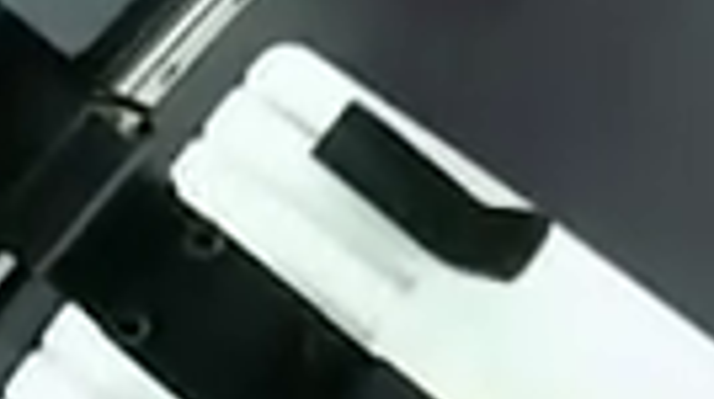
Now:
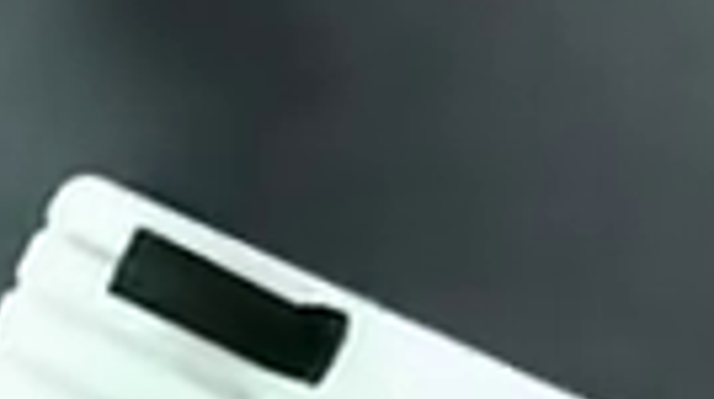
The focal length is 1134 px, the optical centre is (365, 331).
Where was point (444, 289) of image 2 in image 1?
[620, 221]
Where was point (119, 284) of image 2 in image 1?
[322, 151]
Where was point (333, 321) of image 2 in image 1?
[531, 226]
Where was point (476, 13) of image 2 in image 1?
out of view
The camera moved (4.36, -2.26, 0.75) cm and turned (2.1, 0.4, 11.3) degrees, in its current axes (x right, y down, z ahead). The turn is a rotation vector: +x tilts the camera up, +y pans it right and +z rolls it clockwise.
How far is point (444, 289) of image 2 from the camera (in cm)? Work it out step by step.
In image 1: (620, 221)
Lens distortion: small
Without the rotation = (620, 221) rotated by (-2.1, -0.4, -11.3) degrees = (589, 216)
Shift in x = 589 − 444 = 145 px
Pixels from centre = 589 − 365 = 224 px
Depth = (focal length × move right − pixels from centre × move ahead) ÷ shift = (1134 × 4.36 − 224 × 0.75) ÷ 145 = (4944.24 − 168) ÷ 145 = 4776.24 ÷ 145 = 32.9 cm
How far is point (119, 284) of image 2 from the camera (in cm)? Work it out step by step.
In image 1: (322, 151)
Lens distortion: small
Without the rotation = (322, 151) rotated by (-2.1, -0.4, -11.3) degrees = (284, 206)
Shift in x = 284 − 119 = 165 px
Pixels from centre = 284 − 365 = -81 px
Depth = (focal length × move right − pixels from centre × move ahead) ÷ shift = (1134 × 4.36 − (-81) × 0.75) ÷ 165 = (4944.24 − (-60.75)) ÷ 165 = 5004.99 ÷ 165 = 30.3 cm
